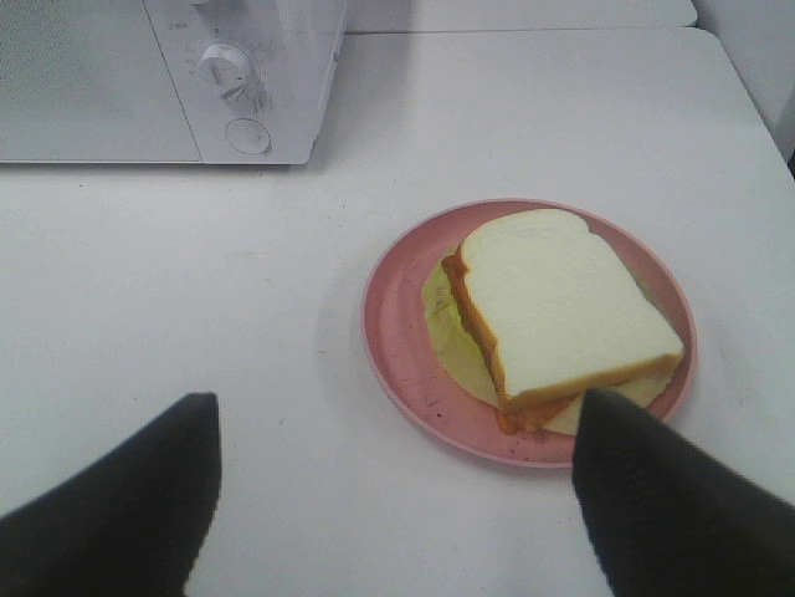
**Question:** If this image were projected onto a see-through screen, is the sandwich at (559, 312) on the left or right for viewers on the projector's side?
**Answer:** Right.

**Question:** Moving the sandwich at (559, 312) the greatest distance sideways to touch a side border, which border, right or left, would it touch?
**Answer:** Left.

